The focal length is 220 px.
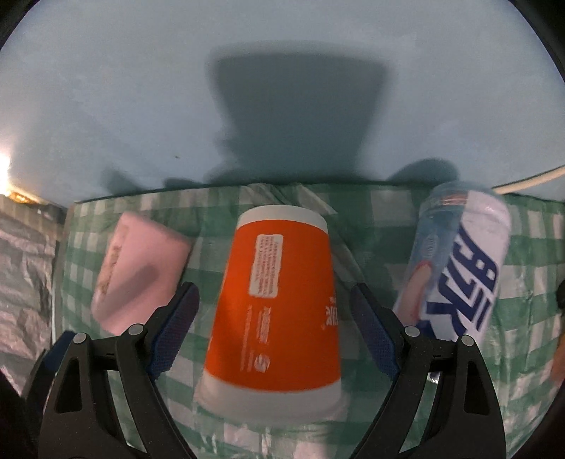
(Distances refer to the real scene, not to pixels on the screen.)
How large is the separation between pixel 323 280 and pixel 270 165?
10.4cm

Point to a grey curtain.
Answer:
[25, 282]

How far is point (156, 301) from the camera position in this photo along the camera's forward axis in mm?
149

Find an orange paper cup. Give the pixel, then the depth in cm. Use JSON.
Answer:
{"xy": [278, 303], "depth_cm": 9.3}

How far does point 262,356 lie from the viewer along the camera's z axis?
0.08 m

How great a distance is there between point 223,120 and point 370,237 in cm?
13.2

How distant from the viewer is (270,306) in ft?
0.30

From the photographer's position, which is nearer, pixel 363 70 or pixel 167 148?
pixel 363 70

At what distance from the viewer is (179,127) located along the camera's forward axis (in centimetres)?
12.9

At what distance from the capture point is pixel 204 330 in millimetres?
171

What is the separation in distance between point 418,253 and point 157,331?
14.0 centimetres

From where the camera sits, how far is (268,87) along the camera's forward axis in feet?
0.31

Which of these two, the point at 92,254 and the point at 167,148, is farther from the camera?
the point at 92,254

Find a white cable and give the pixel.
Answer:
(532,181)

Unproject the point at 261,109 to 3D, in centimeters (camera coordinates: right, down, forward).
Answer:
(-0.8, -6.9, 11.2)

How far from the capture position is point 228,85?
0.10 meters

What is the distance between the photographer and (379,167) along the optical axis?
149 mm

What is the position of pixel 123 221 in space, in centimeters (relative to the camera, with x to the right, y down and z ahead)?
(-11.8, -0.6, 13.9)

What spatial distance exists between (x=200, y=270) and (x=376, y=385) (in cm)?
17.8

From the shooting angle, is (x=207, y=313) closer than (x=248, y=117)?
No
